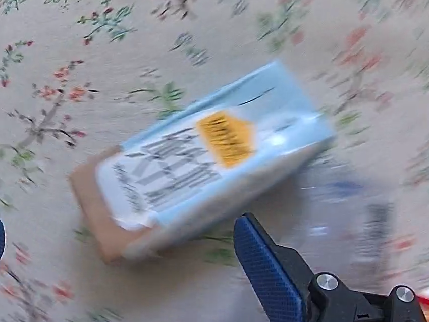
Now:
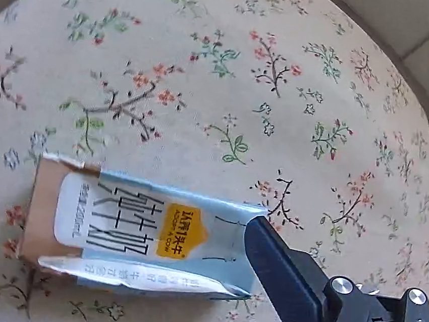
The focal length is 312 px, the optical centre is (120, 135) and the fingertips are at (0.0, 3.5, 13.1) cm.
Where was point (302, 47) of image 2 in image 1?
out of view
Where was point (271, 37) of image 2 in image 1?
out of view
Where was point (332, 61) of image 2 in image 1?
out of view
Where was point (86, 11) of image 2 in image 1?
out of view
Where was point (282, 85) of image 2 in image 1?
[194, 3]
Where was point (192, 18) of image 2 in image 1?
[75, 5]
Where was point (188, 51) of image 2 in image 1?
[80, 38]
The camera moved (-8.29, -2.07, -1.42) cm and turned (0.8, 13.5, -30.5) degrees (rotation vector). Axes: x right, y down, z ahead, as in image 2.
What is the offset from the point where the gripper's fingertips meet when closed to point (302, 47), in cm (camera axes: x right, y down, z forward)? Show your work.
Match in image 1: out of view, so can't triangulate
Depth ≈ 23.6 cm
Right of the camera ≈ 16.2 cm
Down from the camera ≈ -7.9 cm
Offset = (right, down, depth) − fingertips = (16.2, -7.9, 23.6) − (0.0, 3.5, 13.1) = (16.2, -11.4, 10.5) cm
Between the fingers? no
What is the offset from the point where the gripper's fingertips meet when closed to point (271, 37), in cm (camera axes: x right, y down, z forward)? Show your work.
Match in image 1: out of view, so can't triangulate
Depth ≈ 23.2 cm
Right of the camera ≈ 12.7 cm
Down from the camera ≈ -8.3 cm
Offset = (right, down, depth) − fingertips = (12.7, -8.3, 23.2) − (0.0, 3.5, 13.1) = (12.7, -11.8, 10.1) cm
Between the fingers? no
